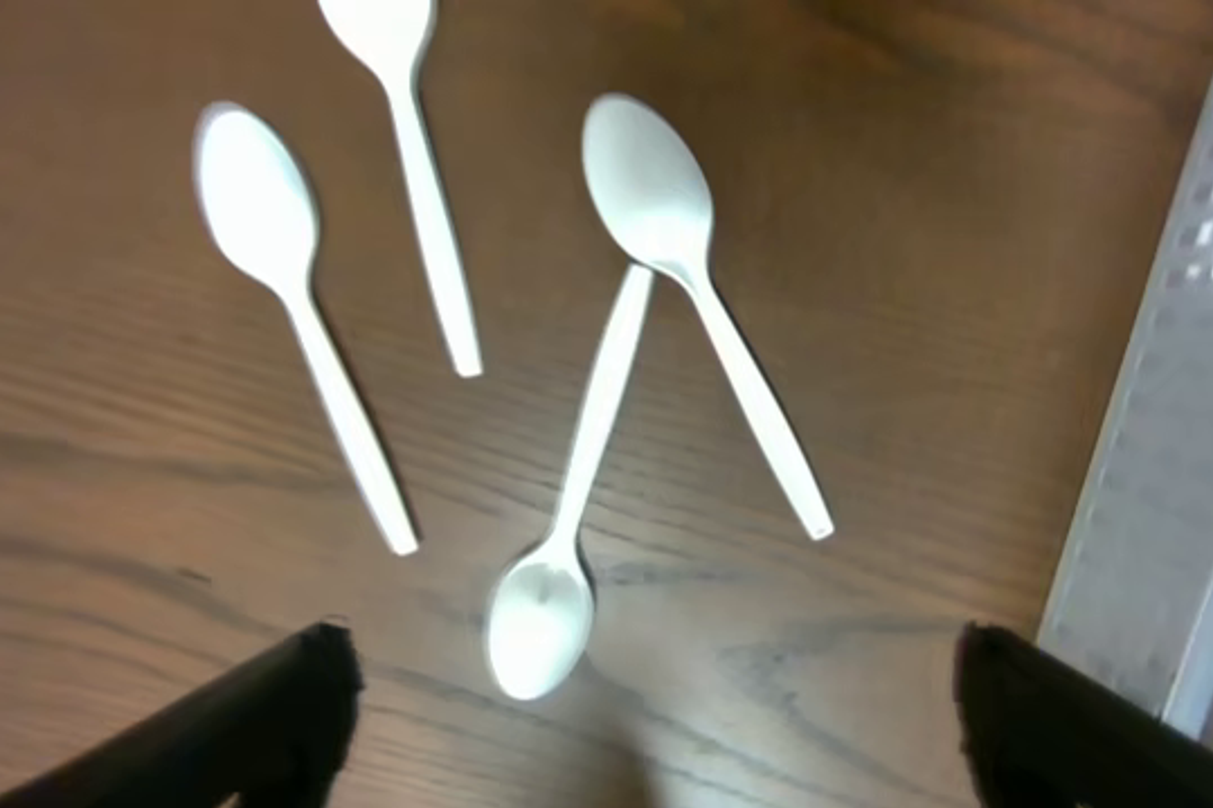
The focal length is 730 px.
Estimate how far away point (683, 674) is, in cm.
27.3
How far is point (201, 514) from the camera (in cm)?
27.3
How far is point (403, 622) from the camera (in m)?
0.275
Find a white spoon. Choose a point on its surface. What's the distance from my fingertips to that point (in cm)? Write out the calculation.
Where the fingertips would meet: at (641, 664), depth ≈ 9.5 cm
White spoon: at (640, 167), depth ≈ 24.5 cm
Ahead = object depth − fingertip depth = 24.5 − 9.5 = 15.0 cm
Right of the fingertips ≈ -0.2 cm
Down from the fingertips ≈ -11.4 cm
Distance = √(ahead² + right² + down²) = √(15.0² + (-0.2)² + (-11.4)²) = 18.8 cm
